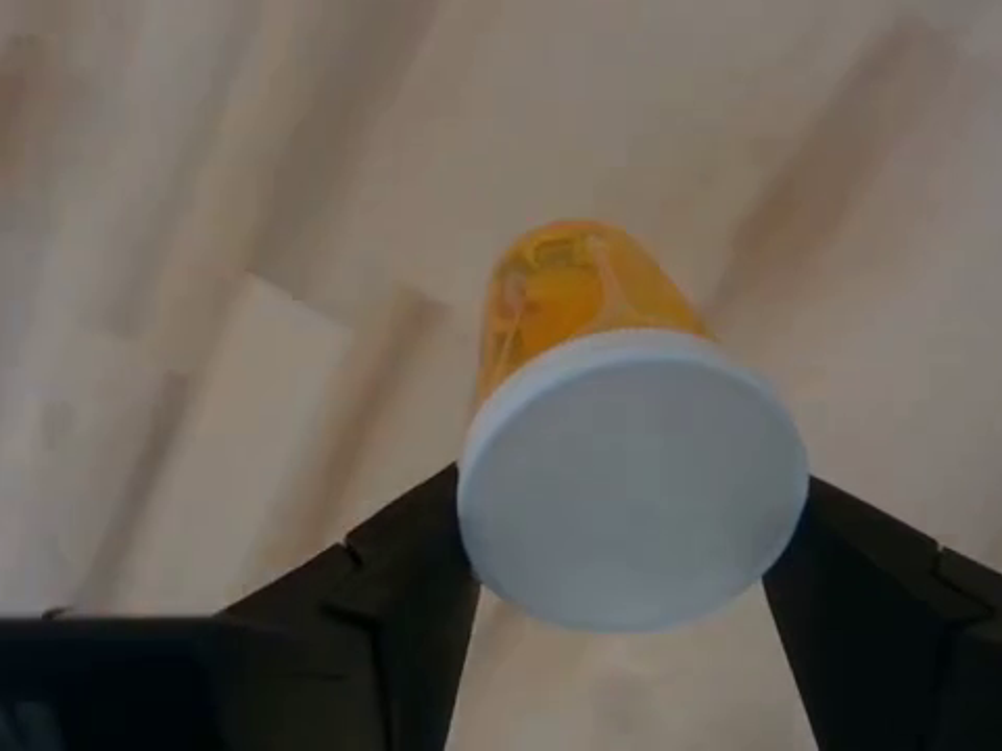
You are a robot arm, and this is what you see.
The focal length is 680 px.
Q: Tell me if the white cap seen at (635, 478) is wider than 8.8 cm.
[A] Yes
[B] No
A: B
Q: I want to know how far the white cap seen at (635, 478) is from the camera.
[A] 1 cm
[B] 8 cm
[C] 4 cm
[D] 2 cm
A: B
